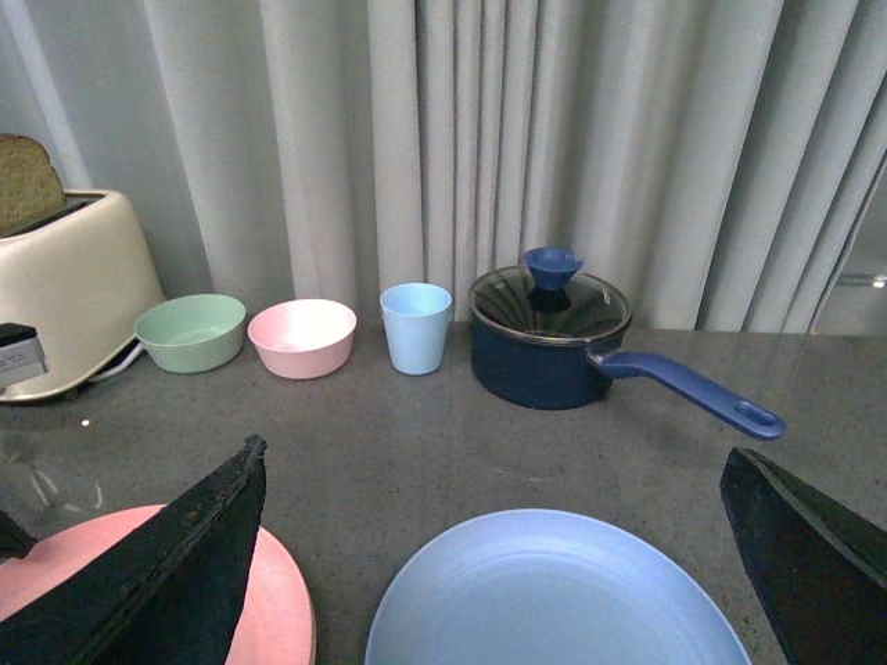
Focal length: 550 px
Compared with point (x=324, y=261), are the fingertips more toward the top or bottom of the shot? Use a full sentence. The fingertips are closer to the bottom edge than point (x=324, y=261).
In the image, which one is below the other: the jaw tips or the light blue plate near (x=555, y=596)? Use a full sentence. In the image, the light blue plate near (x=555, y=596) is below the jaw tips.
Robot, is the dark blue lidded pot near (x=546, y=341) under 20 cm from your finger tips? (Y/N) N.
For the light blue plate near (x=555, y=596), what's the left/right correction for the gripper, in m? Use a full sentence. Lining my fingers up with the light blue plate near (x=555, y=596) takes a sideways move of 0.067 m right.
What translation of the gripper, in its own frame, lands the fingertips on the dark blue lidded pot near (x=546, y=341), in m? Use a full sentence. Measured from the fingertips in gripper coordinates, the dark blue lidded pot near (x=546, y=341) lies 0.085 m right, 0.185 m down and 0.360 m forward.
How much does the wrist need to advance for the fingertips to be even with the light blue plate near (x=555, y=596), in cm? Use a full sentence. Depth-wise, along the approach, the light blue plate near (x=555, y=596) lies in front of the fingers by 15.9 cm.
